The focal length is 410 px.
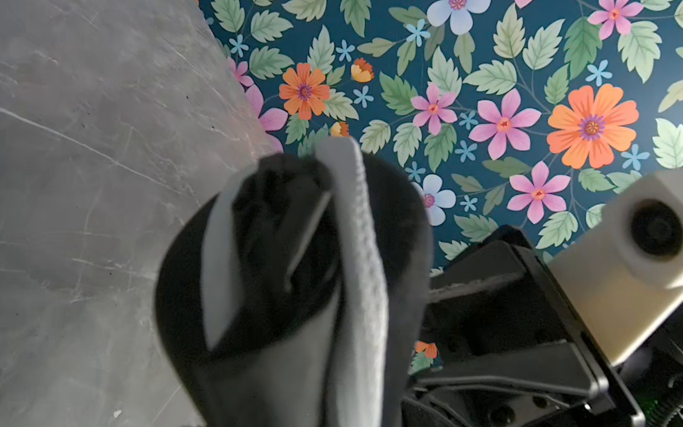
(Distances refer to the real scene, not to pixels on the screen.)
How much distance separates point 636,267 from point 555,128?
0.560m

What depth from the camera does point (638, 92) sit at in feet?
2.036

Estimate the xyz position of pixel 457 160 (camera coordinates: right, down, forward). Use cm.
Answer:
(19.0, -8.2, 69.8)

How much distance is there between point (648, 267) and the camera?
0.156 m

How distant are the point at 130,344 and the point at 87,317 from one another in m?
0.038

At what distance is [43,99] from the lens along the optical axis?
31.0cm

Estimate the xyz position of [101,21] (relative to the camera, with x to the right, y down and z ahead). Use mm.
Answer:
(-245, -184, 406)

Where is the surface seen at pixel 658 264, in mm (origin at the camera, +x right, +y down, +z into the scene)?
(113, 17, 153)

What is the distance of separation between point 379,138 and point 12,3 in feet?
1.672

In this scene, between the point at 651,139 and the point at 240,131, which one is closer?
the point at 240,131

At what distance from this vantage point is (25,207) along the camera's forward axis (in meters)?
0.267

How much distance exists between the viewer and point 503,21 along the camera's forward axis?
617 millimetres

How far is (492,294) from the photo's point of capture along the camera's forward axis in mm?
206

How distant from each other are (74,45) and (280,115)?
38.5cm

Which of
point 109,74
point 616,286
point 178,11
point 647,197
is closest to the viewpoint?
point 647,197

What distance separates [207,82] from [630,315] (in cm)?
51.8

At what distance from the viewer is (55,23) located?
0.349 metres

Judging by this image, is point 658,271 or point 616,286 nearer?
point 658,271

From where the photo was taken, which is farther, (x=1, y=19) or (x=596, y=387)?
(x=1, y=19)

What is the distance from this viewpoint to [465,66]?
64.5cm

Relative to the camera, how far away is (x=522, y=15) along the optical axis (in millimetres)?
611

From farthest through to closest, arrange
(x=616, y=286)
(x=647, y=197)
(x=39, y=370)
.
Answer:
(x=39, y=370) > (x=616, y=286) > (x=647, y=197)

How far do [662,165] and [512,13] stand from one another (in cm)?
31.6
